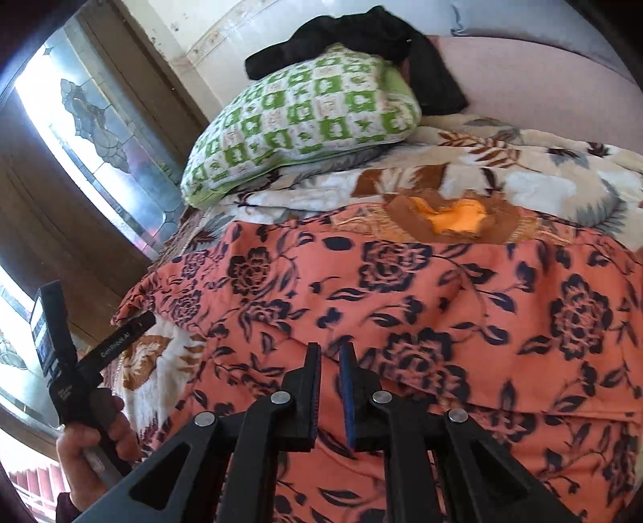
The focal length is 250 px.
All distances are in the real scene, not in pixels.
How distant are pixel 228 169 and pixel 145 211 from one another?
0.59 m

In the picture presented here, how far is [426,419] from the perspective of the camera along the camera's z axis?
67 millimetres

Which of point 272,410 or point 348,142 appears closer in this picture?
point 272,410

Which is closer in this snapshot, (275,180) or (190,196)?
(275,180)

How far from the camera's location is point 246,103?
1.055ft

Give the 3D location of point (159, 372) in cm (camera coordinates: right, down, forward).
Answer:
(-20.2, 10.7, 23.4)

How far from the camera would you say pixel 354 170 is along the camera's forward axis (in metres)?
0.32

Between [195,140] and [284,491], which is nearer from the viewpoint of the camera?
[284,491]

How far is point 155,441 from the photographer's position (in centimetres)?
17.6

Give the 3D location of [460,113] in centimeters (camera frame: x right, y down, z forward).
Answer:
(22.8, -29.0, 30.0)

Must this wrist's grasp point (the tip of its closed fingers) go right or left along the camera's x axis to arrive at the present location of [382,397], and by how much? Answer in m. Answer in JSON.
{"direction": "right", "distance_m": 0.018}

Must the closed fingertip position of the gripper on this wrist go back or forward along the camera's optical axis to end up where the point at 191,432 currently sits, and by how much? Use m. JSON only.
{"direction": "back", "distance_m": 0.072}

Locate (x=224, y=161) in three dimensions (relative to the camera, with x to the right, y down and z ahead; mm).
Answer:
(-187, -224, 384)

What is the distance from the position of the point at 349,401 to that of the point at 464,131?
1.381 ft

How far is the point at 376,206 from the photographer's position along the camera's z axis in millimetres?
235

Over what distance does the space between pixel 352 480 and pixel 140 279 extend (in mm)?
944

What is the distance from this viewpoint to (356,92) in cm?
27.0

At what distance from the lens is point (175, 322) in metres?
0.28

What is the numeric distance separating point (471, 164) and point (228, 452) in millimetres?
338

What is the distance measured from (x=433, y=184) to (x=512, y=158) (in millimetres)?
130

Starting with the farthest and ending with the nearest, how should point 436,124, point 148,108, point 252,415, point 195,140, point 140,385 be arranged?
point 195,140
point 148,108
point 436,124
point 140,385
point 252,415

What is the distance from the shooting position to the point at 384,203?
0.770 ft

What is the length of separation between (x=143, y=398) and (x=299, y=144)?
0.43m

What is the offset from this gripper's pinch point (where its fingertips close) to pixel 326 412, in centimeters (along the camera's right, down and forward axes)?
(-0.1, 4.6, 1.3)

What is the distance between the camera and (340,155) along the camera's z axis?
1.160ft

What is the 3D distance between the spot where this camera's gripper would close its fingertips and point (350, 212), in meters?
0.16

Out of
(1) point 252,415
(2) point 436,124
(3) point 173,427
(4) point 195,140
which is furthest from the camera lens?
(4) point 195,140
